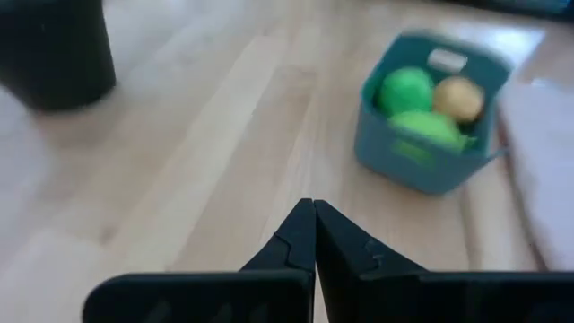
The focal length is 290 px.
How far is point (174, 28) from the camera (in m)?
0.36
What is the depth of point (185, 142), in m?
0.24
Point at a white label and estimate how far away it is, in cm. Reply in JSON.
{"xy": [447, 61], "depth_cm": 27.5}
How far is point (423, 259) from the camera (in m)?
0.19
